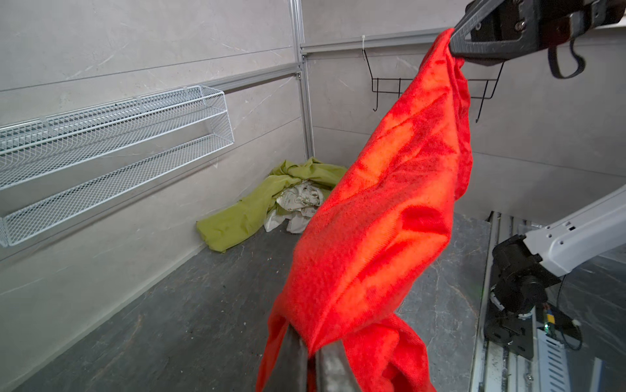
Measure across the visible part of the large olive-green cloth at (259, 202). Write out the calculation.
Actual size ~ 48.9 cm
Edges: (201, 237), (326, 164)
Size in the image = sqrt((326 - 201)**2 + (237 - 164)**2) = 145 px
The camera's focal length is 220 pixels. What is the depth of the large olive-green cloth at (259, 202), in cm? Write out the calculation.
Distance = focal length * actual size / size in the image = 220 * 48.9 / 145 = 74.2 cm
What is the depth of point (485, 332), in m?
0.425
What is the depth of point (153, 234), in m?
0.625
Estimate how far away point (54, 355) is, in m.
0.475
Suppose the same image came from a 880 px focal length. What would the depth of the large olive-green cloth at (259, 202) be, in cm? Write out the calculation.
Distance = focal length * actual size / size in the image = 880 * 48.9 / 145 = 296.8 cm
